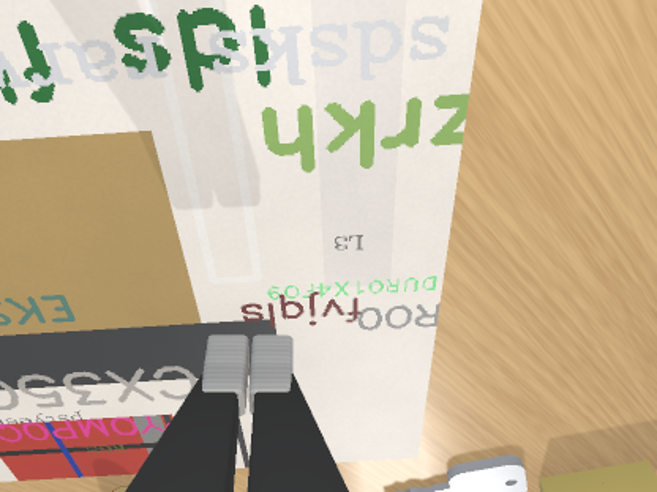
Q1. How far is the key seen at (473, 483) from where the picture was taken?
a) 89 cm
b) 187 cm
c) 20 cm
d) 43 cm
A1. c) 20 cm

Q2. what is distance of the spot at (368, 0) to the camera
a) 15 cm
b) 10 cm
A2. b) 10 cm

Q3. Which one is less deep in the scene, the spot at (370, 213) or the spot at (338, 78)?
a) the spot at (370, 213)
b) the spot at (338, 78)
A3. b) the spot at (338, 78)

